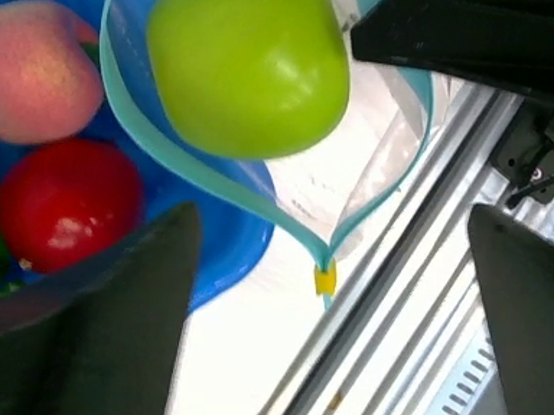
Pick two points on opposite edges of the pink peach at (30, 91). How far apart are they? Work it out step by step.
Physical size: about 7.3 cm
Endpoints: (20, 2), (37, 142)
Size in pixels = sqrt((37 - 20)^2 + (142 - 2)^2) = 141 px
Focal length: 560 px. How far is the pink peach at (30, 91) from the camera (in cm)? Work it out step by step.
Distance from the camera = focal length * physical size / size in pixels = 560 * 7.3 / 141 = 29.0 cm
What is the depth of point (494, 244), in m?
0.128
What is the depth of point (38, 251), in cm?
28.6
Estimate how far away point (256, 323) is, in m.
0.404
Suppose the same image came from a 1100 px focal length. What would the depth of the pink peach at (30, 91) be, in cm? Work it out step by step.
Distance from the camera = focal length * physical size / size in pixels = 1100 * 7.3 / 141 = 57.0 cm
